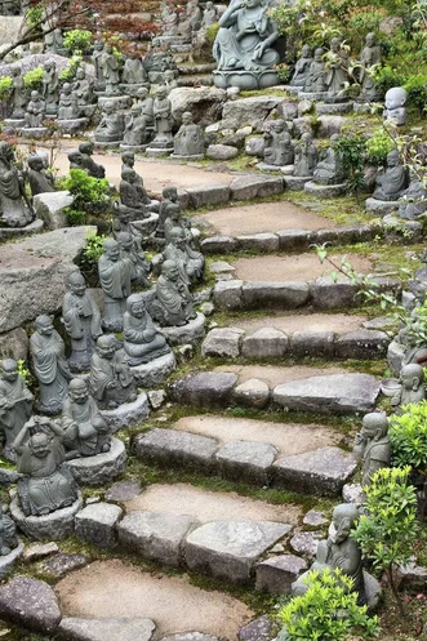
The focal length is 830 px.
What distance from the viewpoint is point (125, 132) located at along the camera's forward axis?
20.2m

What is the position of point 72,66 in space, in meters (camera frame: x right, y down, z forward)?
(-4.14, -7.49, 24.65)

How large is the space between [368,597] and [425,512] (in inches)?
39.9

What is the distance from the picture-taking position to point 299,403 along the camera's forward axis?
29.9 ft

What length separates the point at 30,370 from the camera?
1030cm

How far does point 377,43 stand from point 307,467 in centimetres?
1280

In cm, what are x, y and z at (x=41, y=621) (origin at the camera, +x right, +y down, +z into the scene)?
(-146, 256, 713)

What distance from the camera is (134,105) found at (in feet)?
70.7

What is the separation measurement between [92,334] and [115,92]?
14942mm

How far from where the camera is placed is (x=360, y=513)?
252 inches

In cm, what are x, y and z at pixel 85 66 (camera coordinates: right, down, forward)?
(-393, -783, 2578)

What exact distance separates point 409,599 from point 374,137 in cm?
964

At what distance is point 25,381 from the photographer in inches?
376

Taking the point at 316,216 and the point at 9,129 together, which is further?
the point at 9,129

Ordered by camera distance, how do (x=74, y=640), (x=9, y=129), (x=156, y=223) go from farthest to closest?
1. (x=9, y=129)
2. (x=156, y=223)
3. (x=74, y=640)

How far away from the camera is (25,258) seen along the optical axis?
11.0m

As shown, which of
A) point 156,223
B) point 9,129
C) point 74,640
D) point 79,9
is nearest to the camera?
point 74,640

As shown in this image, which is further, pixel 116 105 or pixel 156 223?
pixel 116 105

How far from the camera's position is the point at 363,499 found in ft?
23.4

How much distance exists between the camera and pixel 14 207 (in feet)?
40.4

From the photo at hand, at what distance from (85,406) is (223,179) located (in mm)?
8654

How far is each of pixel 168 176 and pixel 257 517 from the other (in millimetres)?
10392
